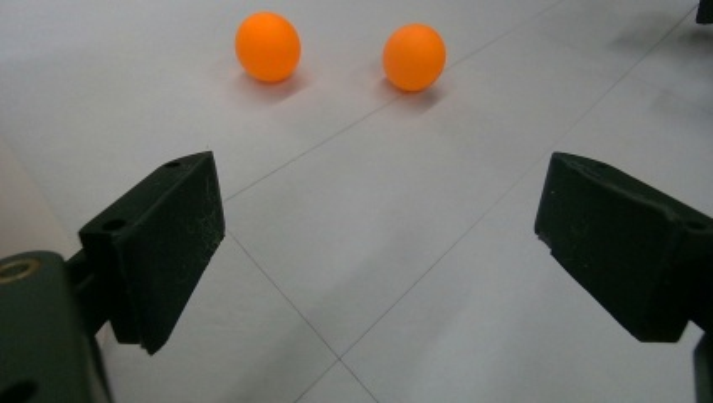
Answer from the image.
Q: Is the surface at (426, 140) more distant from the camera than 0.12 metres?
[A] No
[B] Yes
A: B
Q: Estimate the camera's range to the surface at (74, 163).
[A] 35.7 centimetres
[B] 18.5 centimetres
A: B
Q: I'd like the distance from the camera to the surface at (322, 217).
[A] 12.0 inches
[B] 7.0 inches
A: B
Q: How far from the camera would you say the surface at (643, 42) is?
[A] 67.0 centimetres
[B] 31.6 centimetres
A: B
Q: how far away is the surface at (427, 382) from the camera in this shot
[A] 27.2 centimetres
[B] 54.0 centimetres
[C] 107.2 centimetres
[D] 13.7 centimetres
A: D
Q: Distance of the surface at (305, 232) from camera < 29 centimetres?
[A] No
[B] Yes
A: B
